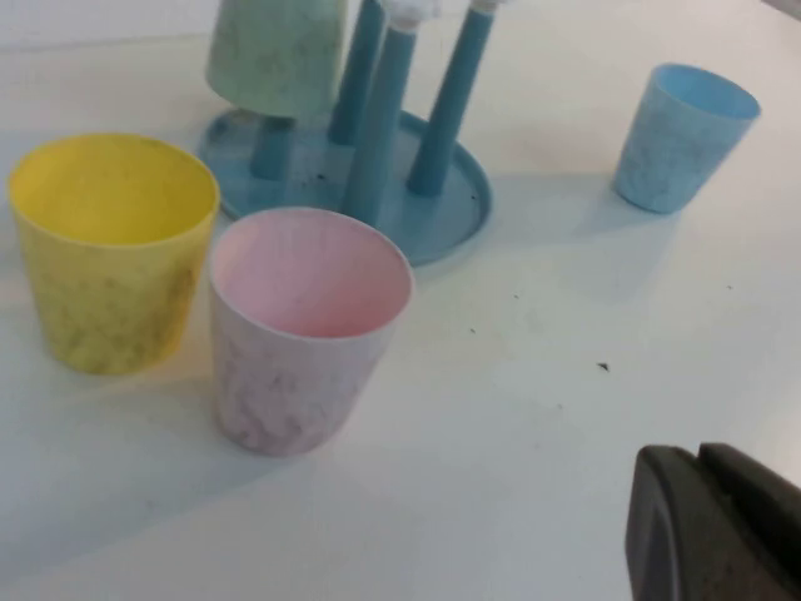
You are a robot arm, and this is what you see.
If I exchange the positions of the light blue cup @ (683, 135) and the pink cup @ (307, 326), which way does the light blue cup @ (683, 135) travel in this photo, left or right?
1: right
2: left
2: left
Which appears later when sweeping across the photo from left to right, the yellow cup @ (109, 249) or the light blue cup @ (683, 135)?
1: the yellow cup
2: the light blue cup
2: the light blue cup
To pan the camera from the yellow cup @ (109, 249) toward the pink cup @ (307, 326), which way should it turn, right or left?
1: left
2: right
2: right
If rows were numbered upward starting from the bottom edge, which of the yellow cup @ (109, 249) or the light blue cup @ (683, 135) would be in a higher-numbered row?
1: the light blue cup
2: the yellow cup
1: the light blue cup
